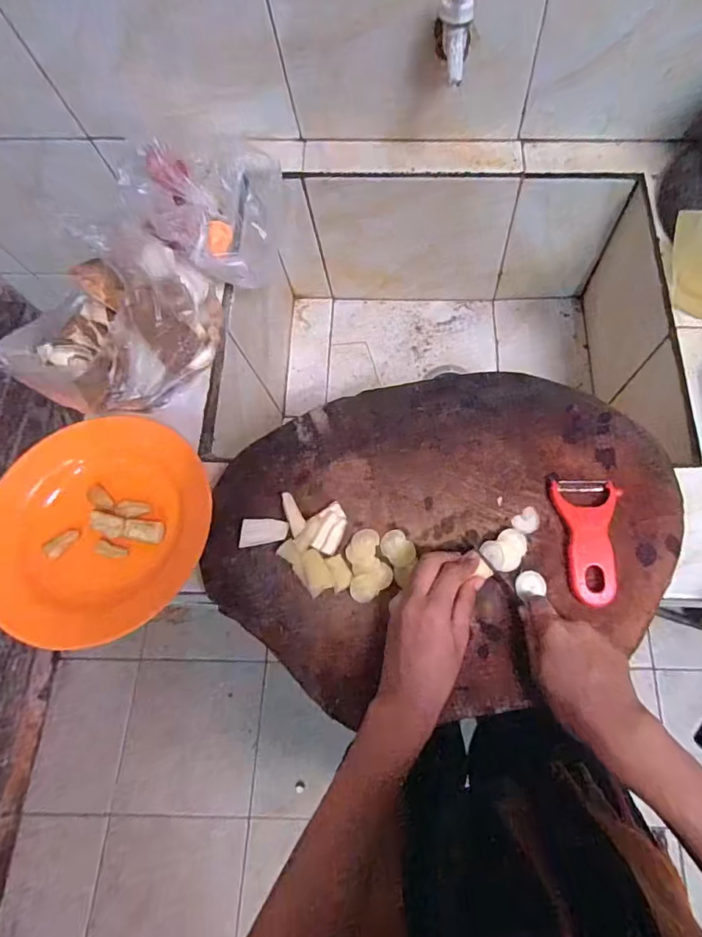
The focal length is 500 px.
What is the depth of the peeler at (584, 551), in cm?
46.2
